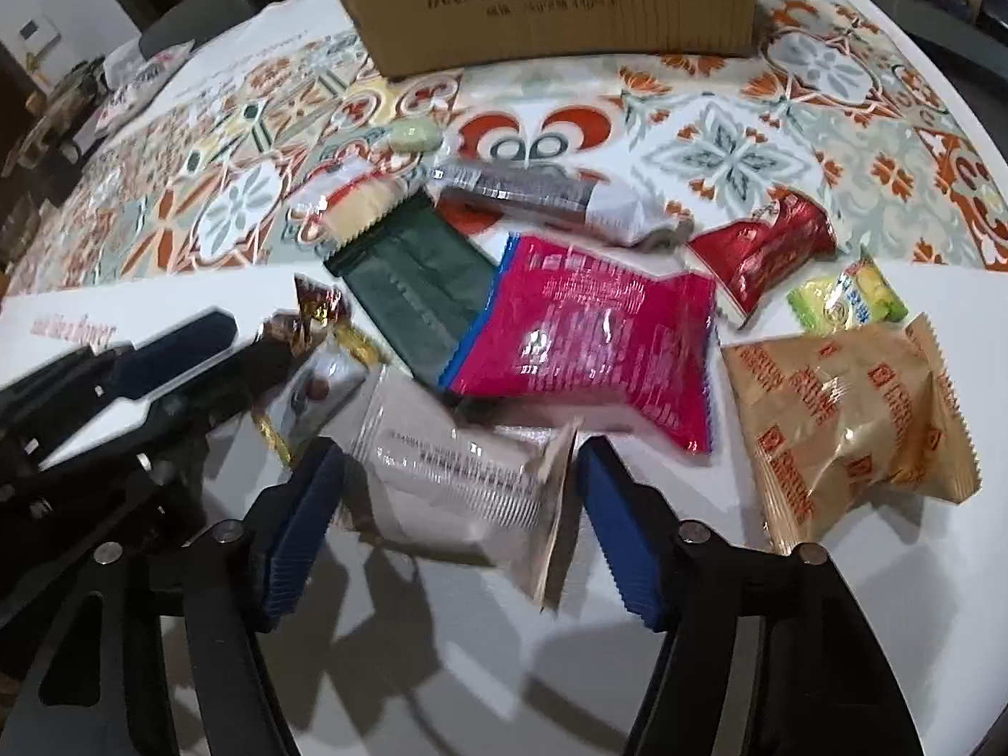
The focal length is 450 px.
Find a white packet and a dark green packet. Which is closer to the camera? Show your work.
White packet: pixel (453, 477), depth: about 10.3 cm
Dark green packet: pixel (410, 281), depth: about 15.8 cm
Compare the depths: 10.3 < 15.8
Closer: white packet
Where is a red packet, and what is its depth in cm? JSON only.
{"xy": [770, 245], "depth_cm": 11.4}
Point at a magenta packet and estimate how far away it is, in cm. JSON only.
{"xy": [590, 332], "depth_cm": 11.1}
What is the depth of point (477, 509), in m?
0.099
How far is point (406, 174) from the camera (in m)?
0.207
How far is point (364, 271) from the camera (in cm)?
16.7
